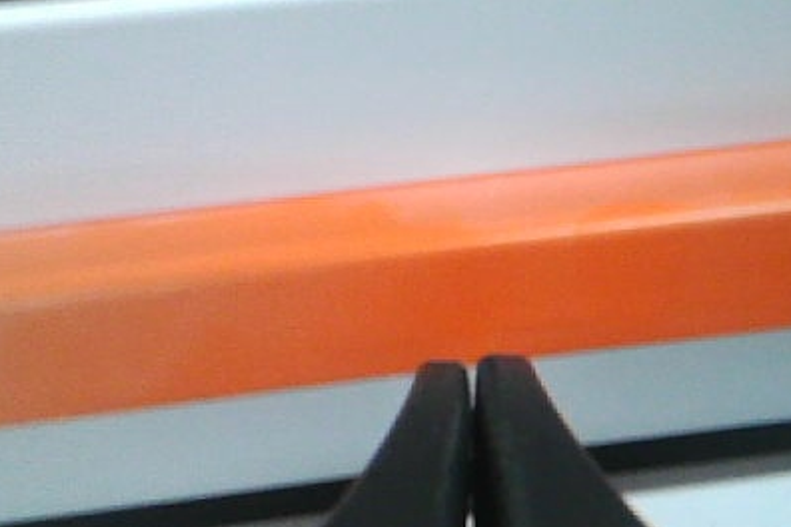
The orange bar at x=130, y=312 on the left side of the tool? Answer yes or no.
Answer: yes
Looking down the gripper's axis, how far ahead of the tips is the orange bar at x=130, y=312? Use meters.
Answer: 0.028 m
